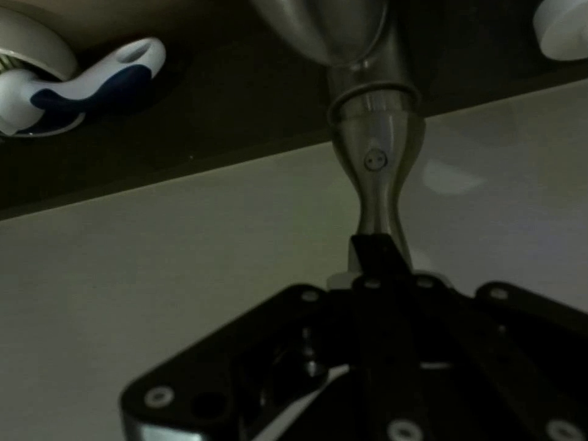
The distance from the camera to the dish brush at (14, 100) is 34.4 centimeters.
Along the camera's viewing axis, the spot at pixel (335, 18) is 11.4 centimeters out.
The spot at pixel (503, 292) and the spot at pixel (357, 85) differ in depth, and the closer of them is the spot at pixel (503, 292).
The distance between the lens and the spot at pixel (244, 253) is 36.6 centimeters.
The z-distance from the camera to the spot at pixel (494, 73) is 31.0 centimeters.
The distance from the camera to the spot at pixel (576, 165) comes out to 30.3 centimeters.
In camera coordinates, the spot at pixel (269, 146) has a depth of 37.0 centimeters.
